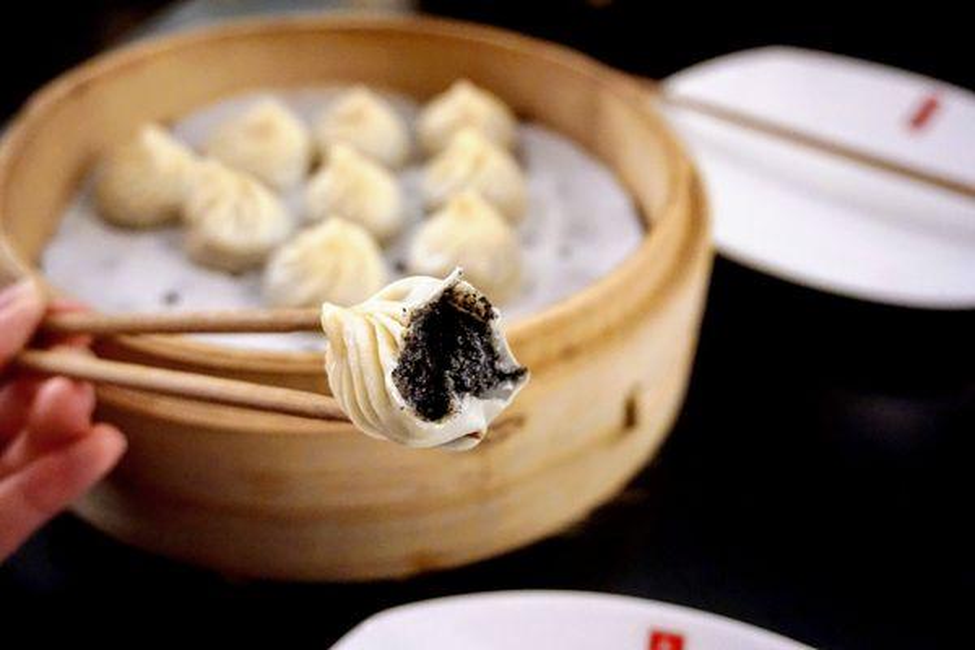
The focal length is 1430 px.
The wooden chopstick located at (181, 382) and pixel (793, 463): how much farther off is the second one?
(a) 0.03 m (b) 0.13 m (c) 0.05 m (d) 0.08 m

(b) 0.13 m

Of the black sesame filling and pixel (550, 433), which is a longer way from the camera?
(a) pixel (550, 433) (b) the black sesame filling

(a) pixel (550, 433)

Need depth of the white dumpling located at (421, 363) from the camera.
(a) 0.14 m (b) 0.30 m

(b) 0.30 m

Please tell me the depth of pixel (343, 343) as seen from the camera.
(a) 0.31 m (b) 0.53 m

(a) 0.31 m

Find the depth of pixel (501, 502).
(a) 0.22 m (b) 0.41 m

(b) 0.41 m

